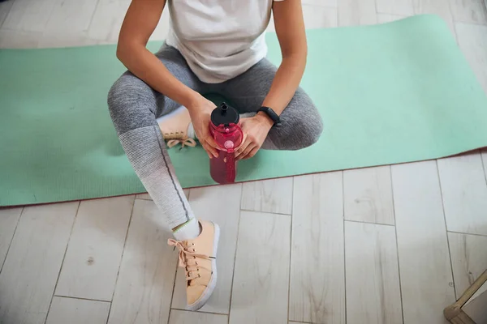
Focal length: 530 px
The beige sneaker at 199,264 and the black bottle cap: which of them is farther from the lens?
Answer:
Given the beige sneaker at 199,264 and the black bottle cap, the farther one from the lens is the beige sneaker.
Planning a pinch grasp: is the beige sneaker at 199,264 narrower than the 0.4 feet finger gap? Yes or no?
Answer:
Yes.
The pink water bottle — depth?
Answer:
The pink water bottle sits 4 feet from the camera.
